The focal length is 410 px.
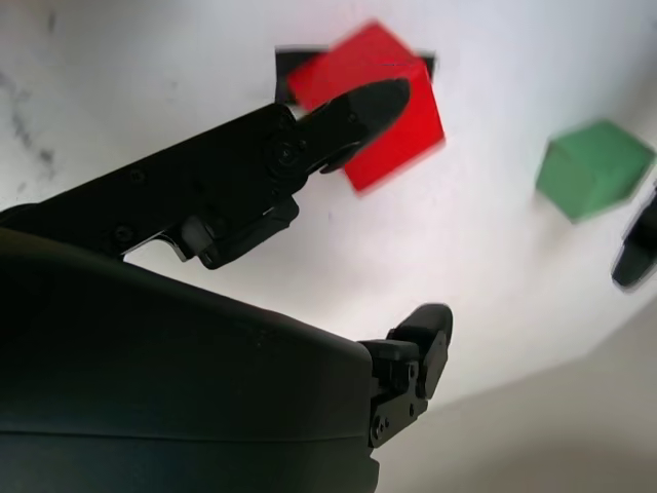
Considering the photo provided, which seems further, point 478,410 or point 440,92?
point 478,410

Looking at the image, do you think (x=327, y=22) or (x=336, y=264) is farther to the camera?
(x=336, y=264)

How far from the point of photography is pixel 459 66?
0.712ft

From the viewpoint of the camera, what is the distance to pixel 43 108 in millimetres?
161

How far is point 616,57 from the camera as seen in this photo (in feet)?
0.83

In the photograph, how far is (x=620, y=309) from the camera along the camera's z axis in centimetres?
70.0

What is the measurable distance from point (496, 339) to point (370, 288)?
1.028 ft

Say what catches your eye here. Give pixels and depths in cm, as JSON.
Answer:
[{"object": "red block", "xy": [411, 126], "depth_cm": 17.4}]

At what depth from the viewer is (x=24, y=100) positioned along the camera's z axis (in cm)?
15.6

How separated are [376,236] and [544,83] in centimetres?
14.6

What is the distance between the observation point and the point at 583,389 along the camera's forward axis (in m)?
1.02

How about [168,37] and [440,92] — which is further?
[440,92]

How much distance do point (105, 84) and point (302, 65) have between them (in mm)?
83

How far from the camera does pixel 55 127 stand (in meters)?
0.17

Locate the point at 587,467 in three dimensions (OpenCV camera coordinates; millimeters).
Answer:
(567, 499, 906)

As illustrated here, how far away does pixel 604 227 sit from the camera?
433 millimetres

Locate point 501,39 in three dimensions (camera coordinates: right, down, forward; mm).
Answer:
(88, -112, 214)

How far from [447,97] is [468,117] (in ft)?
0.09
